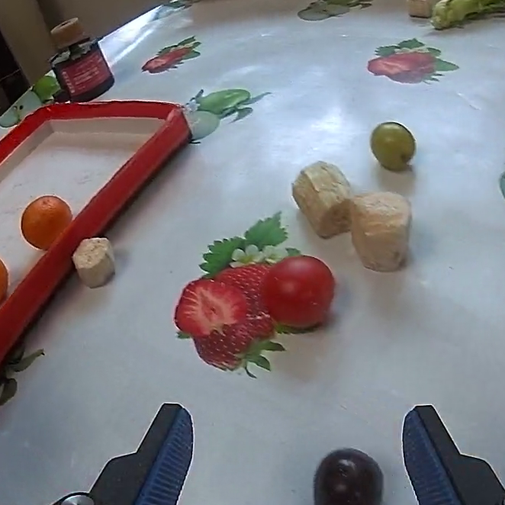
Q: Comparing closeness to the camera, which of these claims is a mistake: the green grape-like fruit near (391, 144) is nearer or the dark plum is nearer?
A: the green grape-like fruit is nearer
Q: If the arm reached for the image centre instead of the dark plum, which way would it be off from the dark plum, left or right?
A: left
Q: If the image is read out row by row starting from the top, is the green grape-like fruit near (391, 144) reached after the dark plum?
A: no
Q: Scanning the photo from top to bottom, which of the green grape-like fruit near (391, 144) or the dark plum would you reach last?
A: the dark plum
